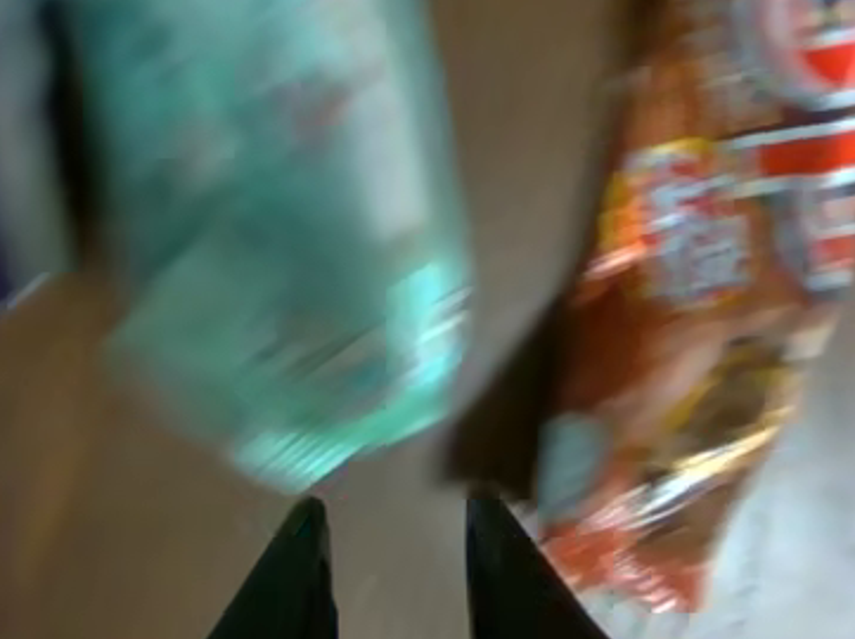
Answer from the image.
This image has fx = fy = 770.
After going 3 centimetres forward, am I still short of the glossy red snack packet at (742,211)? Return a boolean. True
What is the forward (approach-axis) distance from the jaw tips to the blurred green packet at (318,211) (cm)? 3.3 centimetres
I'm trying to aim at the blurred green packet at (318,211) — tell me the sideways and up/down shift. (Unit: cm) 0.9 centimetres left; 3.4 centimetres up
Say whether the arm needs to shift left or right to align with the glossy red snack packet at (742,211). Right
